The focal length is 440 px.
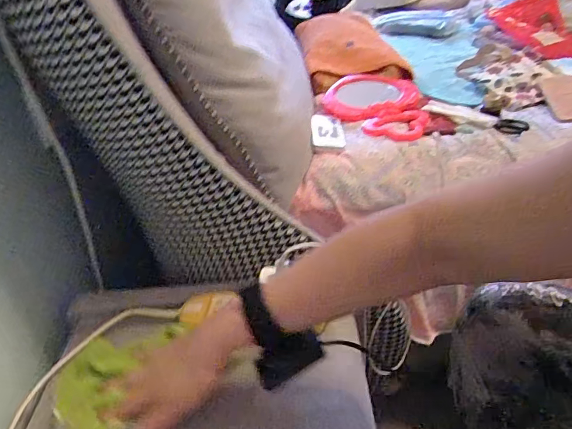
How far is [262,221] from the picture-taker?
540mm

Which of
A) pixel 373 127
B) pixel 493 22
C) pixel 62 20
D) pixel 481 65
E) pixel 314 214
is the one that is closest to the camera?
pixel 62 20

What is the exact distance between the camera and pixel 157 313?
0.566 m

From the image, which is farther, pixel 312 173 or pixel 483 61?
pixel 483 61

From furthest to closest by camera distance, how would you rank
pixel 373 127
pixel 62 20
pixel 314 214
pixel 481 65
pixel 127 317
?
1. pixel 481 65
2. pixel 373 127
3. pixel 314 214
4. pixel 127 317
5. pixel 62 20

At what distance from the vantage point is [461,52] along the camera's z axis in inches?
47.14

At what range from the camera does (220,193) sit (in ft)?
1.674

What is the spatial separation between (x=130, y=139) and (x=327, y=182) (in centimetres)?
33.5

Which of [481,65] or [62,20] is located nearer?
[62,20]

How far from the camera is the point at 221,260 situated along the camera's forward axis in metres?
0.592

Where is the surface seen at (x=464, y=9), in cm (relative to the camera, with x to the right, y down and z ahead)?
(59.9, -69.0, 148.6)

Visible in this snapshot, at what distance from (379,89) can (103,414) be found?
0.738 metres

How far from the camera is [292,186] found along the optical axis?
2.177 feet

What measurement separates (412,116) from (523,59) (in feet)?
1.117

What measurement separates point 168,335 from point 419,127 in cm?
55.0

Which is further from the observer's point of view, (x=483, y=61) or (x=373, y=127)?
(x=483, y=61)

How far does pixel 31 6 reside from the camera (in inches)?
15.01

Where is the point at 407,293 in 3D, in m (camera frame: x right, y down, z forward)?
(0.109, 0.070, 0.395)

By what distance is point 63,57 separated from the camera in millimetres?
414

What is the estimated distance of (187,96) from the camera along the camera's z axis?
1.795ft

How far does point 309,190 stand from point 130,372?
0.373 metres

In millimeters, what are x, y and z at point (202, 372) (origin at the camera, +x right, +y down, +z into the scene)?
(-79, 149, 415)

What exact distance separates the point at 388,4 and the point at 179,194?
159.0cm
